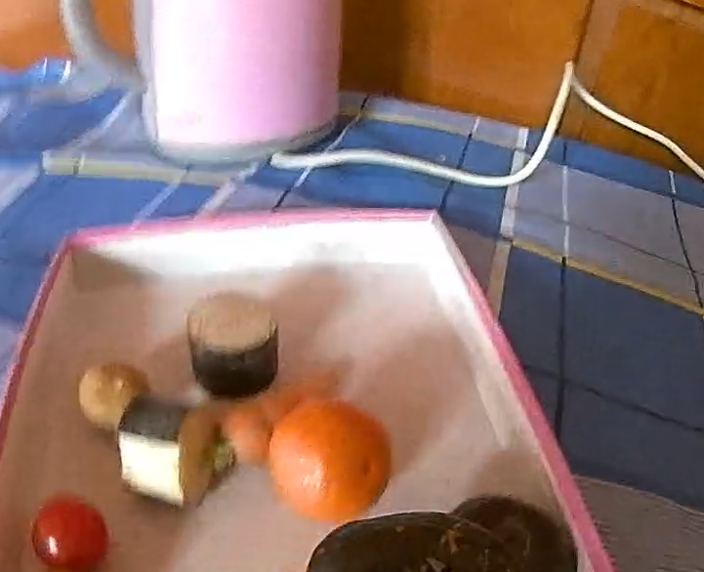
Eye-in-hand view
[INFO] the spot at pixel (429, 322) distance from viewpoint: 0.27 m.
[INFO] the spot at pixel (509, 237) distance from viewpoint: 0.35 m.
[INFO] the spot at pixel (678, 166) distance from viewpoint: 0.48 m.
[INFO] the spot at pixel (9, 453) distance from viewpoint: 0.18 m.
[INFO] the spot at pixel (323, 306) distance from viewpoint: 0.28 m.
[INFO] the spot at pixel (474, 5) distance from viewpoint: 0.49 m.
